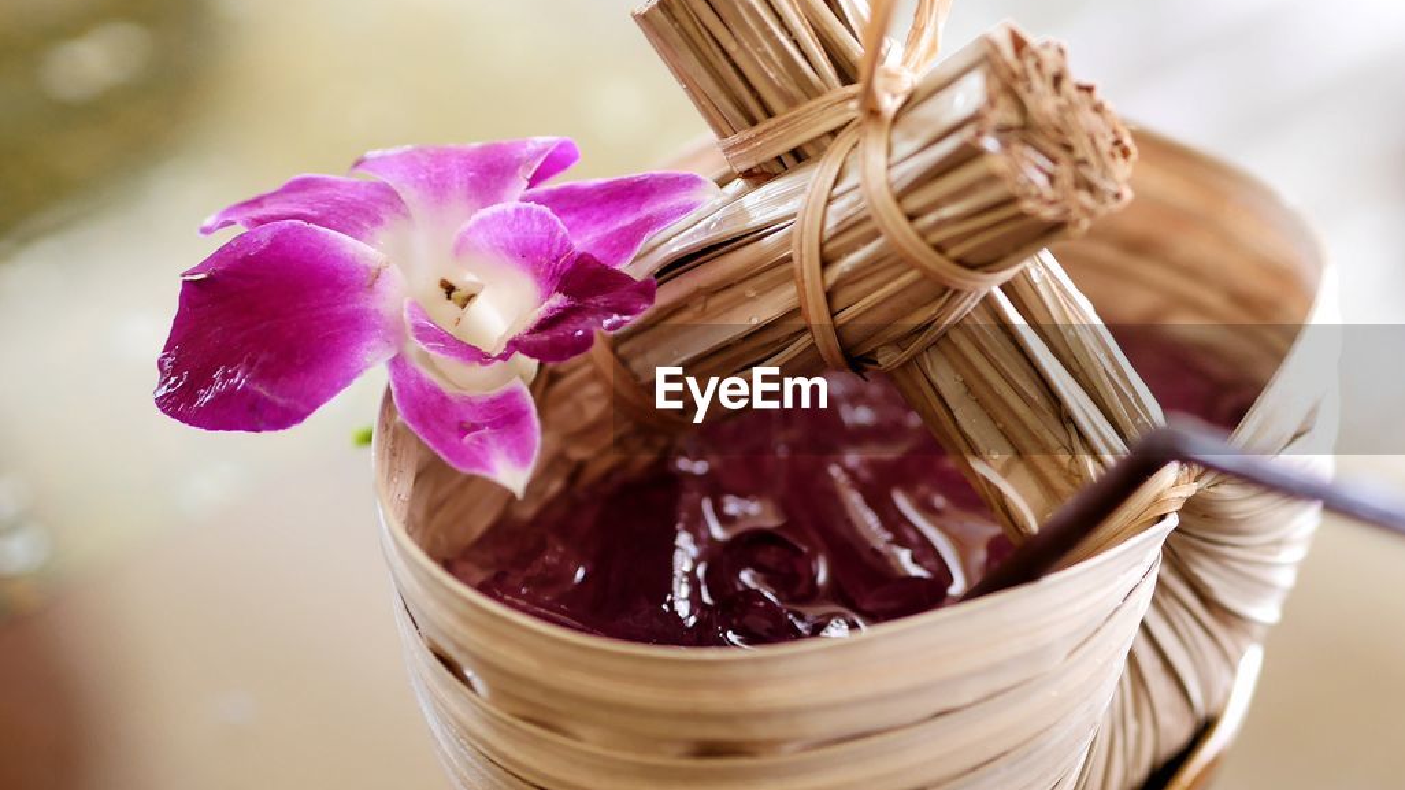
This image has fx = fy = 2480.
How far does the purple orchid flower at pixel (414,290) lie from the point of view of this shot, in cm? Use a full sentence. The purple orchid flower at pixel (414,290) is at a depth of 26.6 cm.
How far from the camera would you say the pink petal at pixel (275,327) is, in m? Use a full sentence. In this image, the depth of the pink petal at pixel (275,327) is roughly 0.255 m.
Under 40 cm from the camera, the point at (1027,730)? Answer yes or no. Yes.
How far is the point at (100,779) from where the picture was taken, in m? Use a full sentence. The point at (100,779) sits 0.339 m from the camera.
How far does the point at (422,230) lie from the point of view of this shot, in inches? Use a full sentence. The camera sees the point at (422,230) at a depth of 10.6 in.
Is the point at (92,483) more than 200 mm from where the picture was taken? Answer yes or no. Yes.
